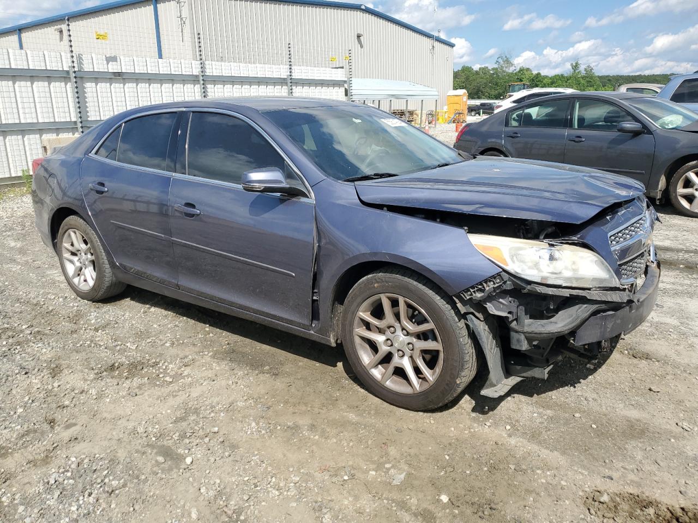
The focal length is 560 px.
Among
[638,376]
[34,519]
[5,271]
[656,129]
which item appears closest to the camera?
[34,519]

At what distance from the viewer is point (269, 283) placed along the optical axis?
11.3ft

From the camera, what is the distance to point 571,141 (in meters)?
8.03

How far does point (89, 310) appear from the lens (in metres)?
4.74

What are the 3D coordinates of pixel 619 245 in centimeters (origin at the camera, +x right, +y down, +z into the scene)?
(140, -8, 290)

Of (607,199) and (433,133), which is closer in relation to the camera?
(607,199)

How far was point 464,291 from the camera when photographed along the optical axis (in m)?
2.71

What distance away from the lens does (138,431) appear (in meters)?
3.01

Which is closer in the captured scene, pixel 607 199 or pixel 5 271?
pixel 607 199

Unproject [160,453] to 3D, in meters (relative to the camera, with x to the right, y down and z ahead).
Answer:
(-0.95, 0.97, 2.81)

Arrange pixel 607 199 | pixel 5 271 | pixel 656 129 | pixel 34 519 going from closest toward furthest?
pixel 34 519, pixel 607 199, pixel 5 271, pixel 656 129

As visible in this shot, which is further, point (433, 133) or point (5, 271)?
point (433, 133)

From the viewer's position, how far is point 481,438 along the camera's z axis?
9.46ft

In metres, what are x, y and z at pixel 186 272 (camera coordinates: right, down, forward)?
(-1.13, 0.07, 3.89)

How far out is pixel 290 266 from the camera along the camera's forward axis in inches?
130

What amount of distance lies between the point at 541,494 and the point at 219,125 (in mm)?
2913

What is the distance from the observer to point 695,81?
10641mm

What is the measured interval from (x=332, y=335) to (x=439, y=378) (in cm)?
71

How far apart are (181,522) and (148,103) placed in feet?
38.1

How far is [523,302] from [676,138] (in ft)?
19.7

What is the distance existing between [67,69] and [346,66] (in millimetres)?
8456

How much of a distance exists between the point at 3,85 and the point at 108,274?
23.9ft

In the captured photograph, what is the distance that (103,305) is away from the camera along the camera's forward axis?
15.8 feet
